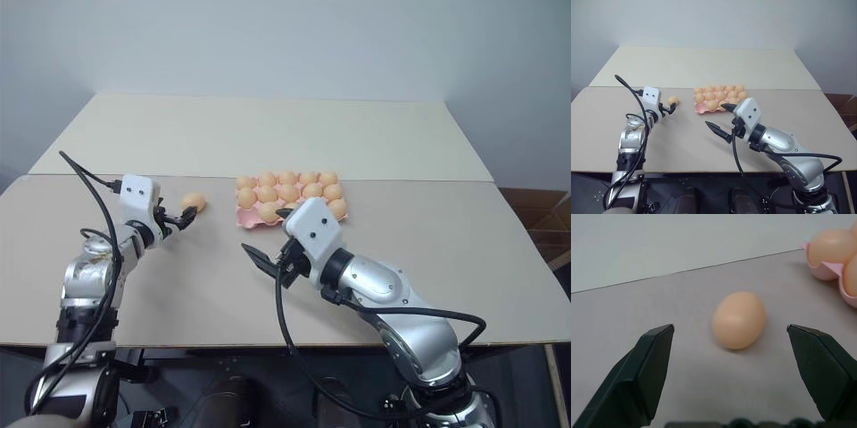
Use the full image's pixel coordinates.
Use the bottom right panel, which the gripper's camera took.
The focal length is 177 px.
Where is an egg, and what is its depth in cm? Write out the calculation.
Location: (739, 319)
Edge pixels: (738, 291), (738, 348)
Apparent size = 348 - 291 = 57 px
True size ≈ 4.5 cm
Distance from the camera = focal length * true size / apparent size = 177 * 4.5 / 57 = 14.0 cm
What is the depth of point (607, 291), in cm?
20.3
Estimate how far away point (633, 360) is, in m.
0.064
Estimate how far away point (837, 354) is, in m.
0.067
